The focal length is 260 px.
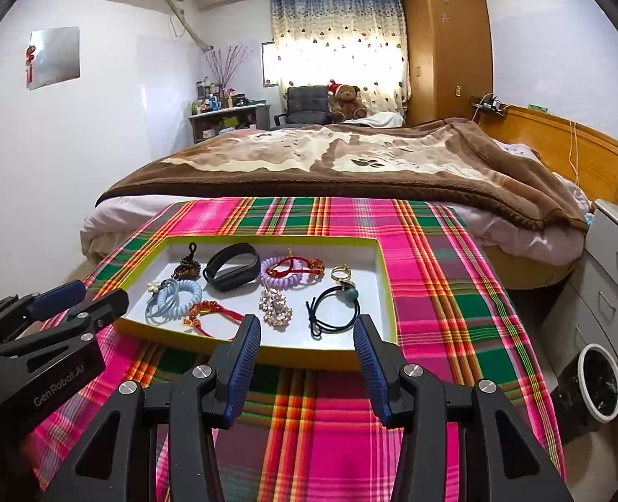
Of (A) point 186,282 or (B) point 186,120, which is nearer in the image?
(A) point 186,282

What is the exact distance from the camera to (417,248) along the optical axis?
32.1cm

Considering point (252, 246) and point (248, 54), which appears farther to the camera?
point (248, 54)

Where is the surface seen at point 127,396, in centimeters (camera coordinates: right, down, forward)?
(-5.5, 4.4, 5.5)

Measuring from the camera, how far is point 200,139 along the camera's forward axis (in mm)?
2299

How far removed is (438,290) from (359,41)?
277.2 cm

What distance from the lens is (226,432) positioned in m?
0.143

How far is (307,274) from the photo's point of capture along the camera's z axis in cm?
28.7

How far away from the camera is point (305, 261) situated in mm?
294

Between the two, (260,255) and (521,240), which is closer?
(260,255)

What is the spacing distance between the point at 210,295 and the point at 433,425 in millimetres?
254

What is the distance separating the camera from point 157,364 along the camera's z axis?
0.614ft

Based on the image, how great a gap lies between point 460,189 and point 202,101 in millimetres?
2617

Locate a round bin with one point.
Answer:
(599, 382)

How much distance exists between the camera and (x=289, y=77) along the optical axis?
2.242 metres

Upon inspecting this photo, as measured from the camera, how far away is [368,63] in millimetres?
2054

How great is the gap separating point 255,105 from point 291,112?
374 millimetres

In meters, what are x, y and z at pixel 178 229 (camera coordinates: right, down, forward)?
(-0.223, -0.038, 0.403)
